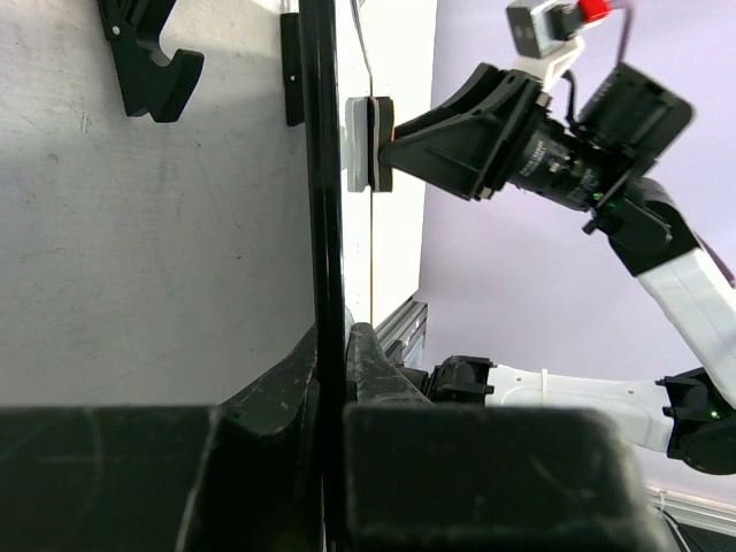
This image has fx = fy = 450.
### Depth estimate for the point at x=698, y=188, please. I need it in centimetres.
That's 68.7 centimetres.

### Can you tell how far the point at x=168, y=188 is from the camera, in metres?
That's 0.219 metres.

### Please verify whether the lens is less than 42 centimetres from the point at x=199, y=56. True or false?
true

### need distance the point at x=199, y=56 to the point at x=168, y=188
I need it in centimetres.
Around 6.9 centimetres.

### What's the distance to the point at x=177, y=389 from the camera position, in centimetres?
Approximately 24.2 centimetres.

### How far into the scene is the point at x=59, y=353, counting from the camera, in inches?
6.9 inches or so.

